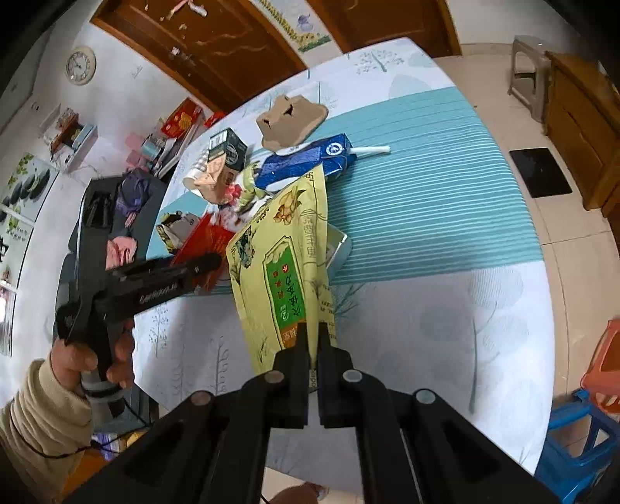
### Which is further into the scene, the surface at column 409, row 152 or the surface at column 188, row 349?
My answer is the surface at column 188, row 349.

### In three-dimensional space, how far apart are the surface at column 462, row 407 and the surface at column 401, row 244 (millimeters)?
Straight line: 133 millimetres.

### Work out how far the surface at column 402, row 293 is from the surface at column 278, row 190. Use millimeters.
Close to 147 millimetres.

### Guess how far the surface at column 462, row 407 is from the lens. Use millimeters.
Maybe 116 millimetres.

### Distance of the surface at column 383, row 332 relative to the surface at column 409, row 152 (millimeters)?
About 170 millimetres apart.

